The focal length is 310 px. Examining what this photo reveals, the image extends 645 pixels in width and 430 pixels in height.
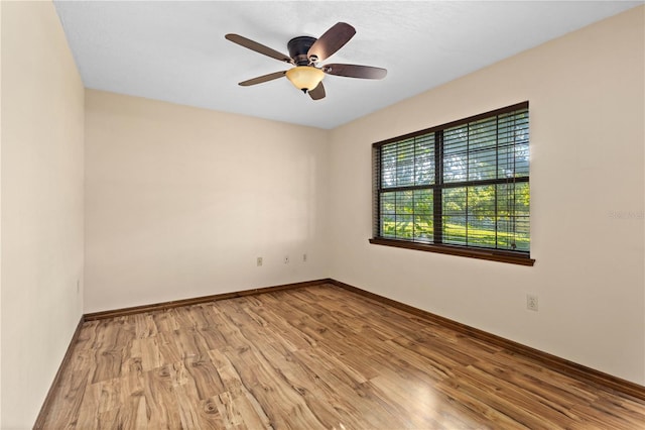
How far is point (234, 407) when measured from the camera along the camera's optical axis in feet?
6.04

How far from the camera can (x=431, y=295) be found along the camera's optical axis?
10.9ft

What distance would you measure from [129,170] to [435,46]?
3.33 metres

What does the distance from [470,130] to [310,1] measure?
1933 millimetres

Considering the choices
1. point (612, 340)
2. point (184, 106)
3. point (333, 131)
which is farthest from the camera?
point (333, 131)

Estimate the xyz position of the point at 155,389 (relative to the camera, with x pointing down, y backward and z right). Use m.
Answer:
(1.13, -2.03, -1.09)

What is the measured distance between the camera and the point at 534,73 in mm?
2475

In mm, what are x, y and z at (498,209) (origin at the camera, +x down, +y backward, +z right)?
(-49, -2781, 1569)

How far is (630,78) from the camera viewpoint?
201cm

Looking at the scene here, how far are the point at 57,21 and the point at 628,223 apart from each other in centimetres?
397

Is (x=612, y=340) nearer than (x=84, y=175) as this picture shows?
Yes

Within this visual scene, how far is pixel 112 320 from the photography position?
130 inches

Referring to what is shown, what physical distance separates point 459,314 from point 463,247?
2.12 ft

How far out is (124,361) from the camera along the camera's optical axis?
2402 mm

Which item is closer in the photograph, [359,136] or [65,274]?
[65,274]

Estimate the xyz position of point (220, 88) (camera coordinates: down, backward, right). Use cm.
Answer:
(-133, -327, -107)

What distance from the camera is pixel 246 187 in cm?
423

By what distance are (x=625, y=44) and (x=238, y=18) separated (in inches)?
100

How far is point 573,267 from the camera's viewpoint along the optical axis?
226cm

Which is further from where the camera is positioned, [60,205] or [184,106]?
[184,106]

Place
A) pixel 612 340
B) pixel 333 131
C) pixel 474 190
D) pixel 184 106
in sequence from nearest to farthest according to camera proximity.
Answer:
1. pixel 612 340
2. pixel 474 190
3. pixel 184 106
4. pixel 333 131

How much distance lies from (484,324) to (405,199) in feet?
5.19

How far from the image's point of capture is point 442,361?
2373mm
